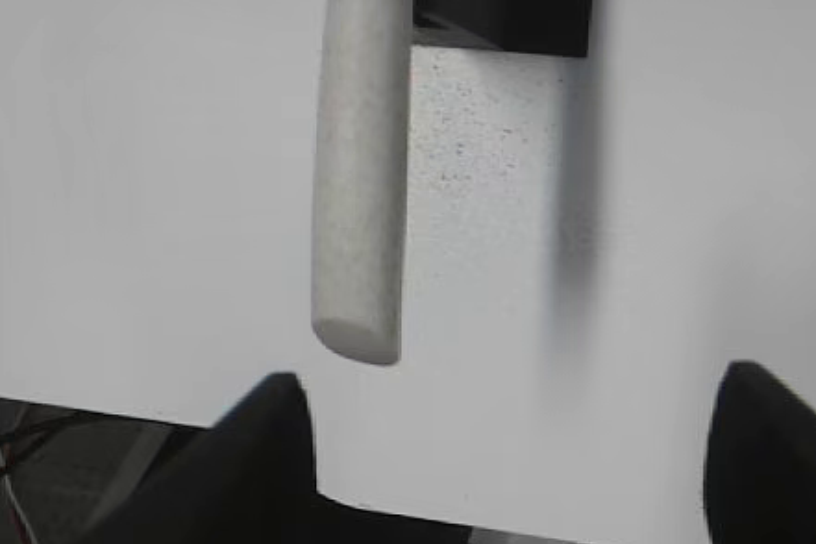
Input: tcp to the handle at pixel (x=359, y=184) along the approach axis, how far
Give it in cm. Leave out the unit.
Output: 9.0
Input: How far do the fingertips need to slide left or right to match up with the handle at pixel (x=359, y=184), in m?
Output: 0.032 left
